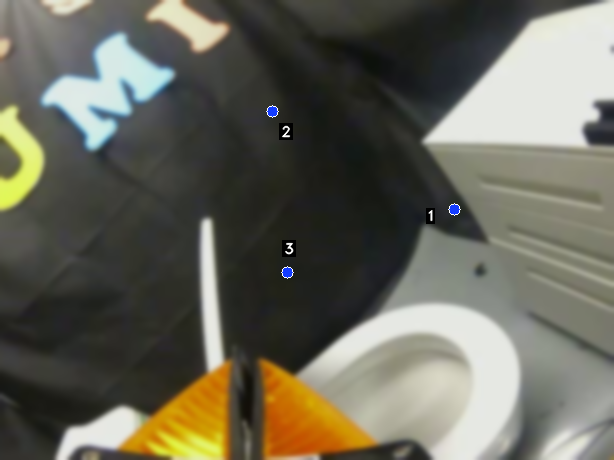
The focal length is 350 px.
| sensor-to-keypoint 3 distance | 47 inches |
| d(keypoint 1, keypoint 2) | 34 inches |
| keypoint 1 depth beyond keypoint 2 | 9 inches |
